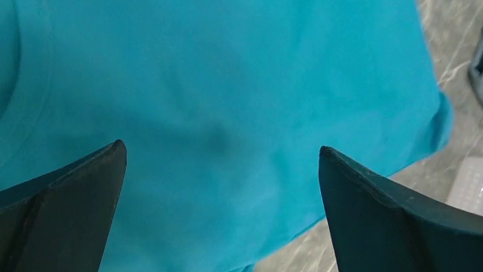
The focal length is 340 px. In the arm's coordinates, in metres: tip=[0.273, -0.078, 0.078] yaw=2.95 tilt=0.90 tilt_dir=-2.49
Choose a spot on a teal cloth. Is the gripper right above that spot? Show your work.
Teal cloth: at (230, 39)
Spot straight below the gripper: (156, 121)
Gap right in the picture ≈ 0.050 m
Gap up in the picture ≈ 0.046 m
Picture right, in the arm's axes = (cos(yaw), sin(yaw)) = (cos(2.95), sin(2.95)) = (-0.982, 0.190)
Picture up, in the arm's axes = (-sin(yaw), cos(yaw)) = (-0.190, -0.982)
Move = gap right · picture right + gap up · picture up = 0.050 · (-0.982, 0.190) + 0.046 · (-0.190, -0.982) = (-0.058, -0.036) m
Goal = tip + move = (0.273, -0.078) + (-0.058, -0.036) = (0.215, -0.114) m
Distance to move = √((-0.058)² + (-0.036)²) = 0.068 m
Lined up (within 0.02 m)? 0.068 ≥ 0.02, so no
